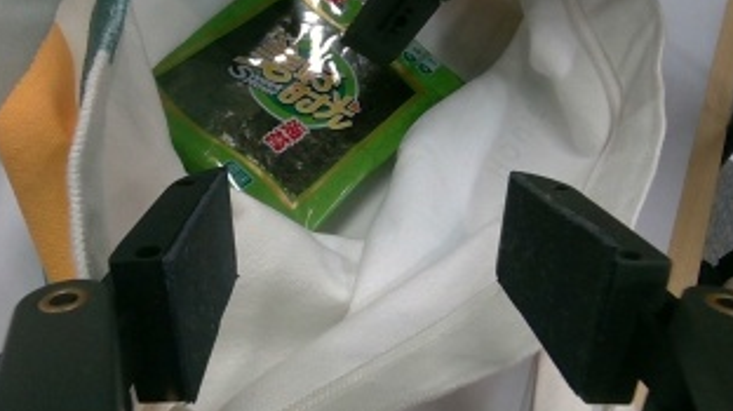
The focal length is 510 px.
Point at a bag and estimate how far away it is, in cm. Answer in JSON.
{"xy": [372, 320], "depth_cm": 15.0}
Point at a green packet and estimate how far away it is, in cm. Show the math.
Location: (287, 109)
Opposite edges: (215, 19), (372, 171)
Size in the image = √((372 − 215)² + (171 − 19)²) = 219 px
Real size ≈ 10.1 cm
Depth = focal length × real size ÷ size in the image = 510 × 10.1 ÷ 219 = 23.5 cm
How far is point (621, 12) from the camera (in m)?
0.22
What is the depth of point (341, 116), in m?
0.23
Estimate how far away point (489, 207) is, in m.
0.20
